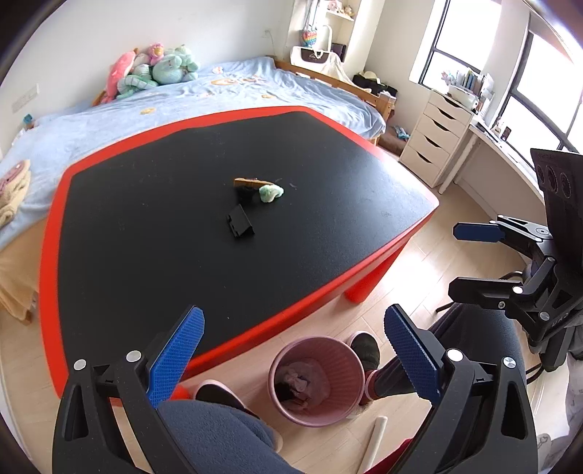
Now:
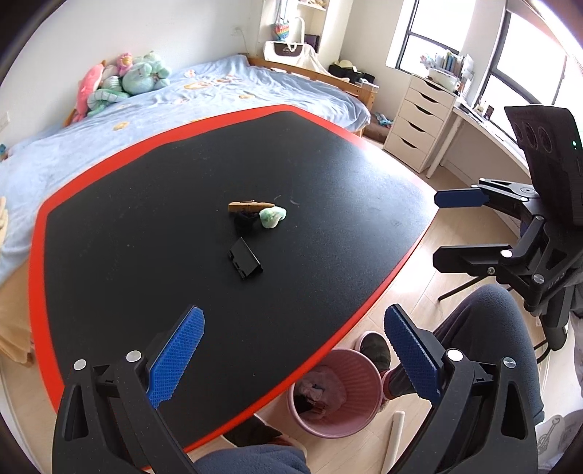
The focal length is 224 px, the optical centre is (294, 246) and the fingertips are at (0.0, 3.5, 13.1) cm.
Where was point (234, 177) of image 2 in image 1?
[244, 161]
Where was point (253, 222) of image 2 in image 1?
[253, 195]
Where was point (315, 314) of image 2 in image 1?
[294, 276]
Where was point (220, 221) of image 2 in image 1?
[225, 192]
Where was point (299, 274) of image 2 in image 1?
[286, 241]
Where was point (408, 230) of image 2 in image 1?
[397, 222]
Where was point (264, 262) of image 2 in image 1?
[256, 227]
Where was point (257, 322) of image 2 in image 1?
[241, 275]
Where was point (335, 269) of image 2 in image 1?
[319, 243]
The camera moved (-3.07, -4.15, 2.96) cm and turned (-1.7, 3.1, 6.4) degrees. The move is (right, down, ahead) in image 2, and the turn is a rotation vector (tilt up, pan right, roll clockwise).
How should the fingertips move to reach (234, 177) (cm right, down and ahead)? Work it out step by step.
Same point in image 1: (244, 161)
Lens distortion: too large to triangulate
Estimated depth ≈ 31.9 cm
Right of the camera ≈ -9.0 cm
Down from the camera ≈ -10.3 cm
From the fingertips = (right, down, depth) - fingertips = (-9.0, -10.3, 31.9) - (0.0, 3.5, 13.1) = (-9.0, -13.8, 18.8) cm
If I closed now, would that point be between the fingertips? no
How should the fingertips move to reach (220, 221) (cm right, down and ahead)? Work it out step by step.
Same point in image 1: (225, 192)
Lens distortion: too large to triangulate
Estimated depth ≈ 26.5 cm
Right of the camera ≈ -9.1 cm
Down from the camera ≈ -3.0 cm
From the fingertips = (right, down, depth) - fingertips = (-9.1, -3.0, 26.5) - (0.0, 3.5, 13.1) = (-9.1, -6.5, 13.4) cm
If I closed now, would that point be between the fingertips? no
